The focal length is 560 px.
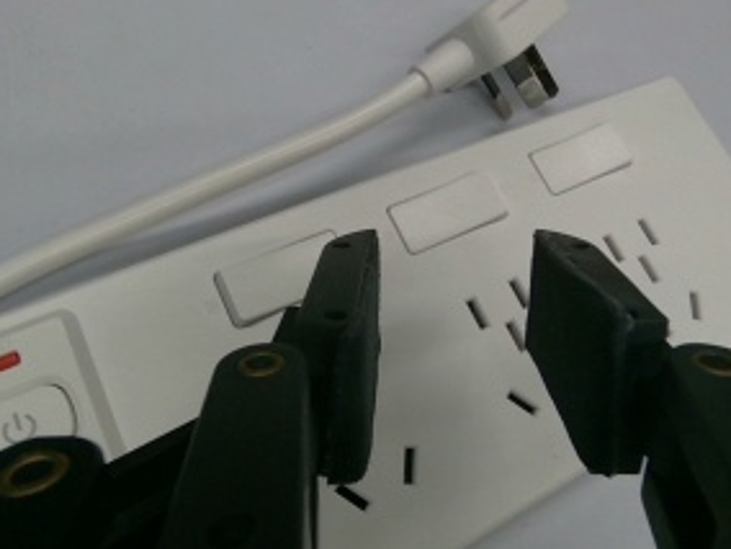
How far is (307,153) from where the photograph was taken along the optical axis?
0.490 feet

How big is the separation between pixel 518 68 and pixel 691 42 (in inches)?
3.74

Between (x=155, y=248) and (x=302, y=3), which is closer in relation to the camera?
(x=155, y=248)

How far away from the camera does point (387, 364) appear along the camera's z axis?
0.127 m

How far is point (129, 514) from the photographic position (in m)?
0.065

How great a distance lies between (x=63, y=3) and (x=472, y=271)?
0.149 m

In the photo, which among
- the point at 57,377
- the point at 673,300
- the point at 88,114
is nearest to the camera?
the point at 57,377

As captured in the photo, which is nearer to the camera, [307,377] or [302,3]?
[307,377]

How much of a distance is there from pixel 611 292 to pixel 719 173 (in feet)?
0.366

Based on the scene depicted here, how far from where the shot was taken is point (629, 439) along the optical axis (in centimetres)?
7.5

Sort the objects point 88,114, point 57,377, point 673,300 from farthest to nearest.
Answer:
1. point 88,114
2. point 673,300
3. point 57,377

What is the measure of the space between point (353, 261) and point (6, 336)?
0.076m

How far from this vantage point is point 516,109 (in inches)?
7.28

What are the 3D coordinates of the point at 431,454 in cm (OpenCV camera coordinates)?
(1.5, 4.0, 12.2)

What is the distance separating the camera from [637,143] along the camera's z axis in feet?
0.514

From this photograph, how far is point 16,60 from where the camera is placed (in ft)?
0.556

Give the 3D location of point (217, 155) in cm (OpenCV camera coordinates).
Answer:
(-4.3, -3.4, 16.7)

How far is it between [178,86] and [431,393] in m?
0.119

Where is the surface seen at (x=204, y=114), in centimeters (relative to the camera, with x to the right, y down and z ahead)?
(-4.7, -4.8, 17.1)

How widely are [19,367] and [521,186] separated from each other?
12.1 centimetres

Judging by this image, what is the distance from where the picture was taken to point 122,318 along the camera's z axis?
0.124 metres

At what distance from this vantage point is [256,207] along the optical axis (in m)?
0.163

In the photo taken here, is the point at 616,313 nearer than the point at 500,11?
Yes
